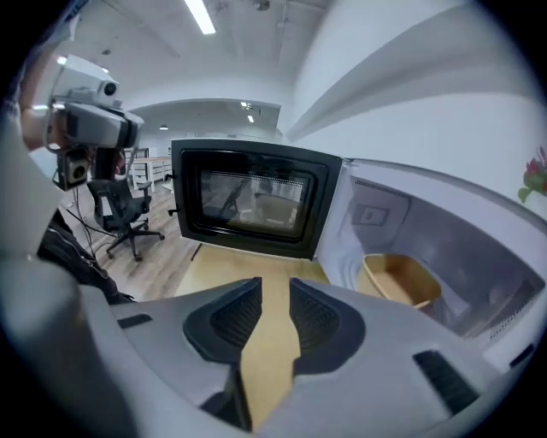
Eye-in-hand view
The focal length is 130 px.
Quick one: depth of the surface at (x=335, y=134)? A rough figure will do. approximately 855 millimeters
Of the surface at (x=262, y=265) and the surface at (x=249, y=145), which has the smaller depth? the surface at (x=249, y=145)
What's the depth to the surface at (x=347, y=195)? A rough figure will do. approximately 231 millimeters
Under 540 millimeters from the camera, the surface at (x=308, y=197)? yes
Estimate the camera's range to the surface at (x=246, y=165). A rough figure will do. approximately 234 millimeters
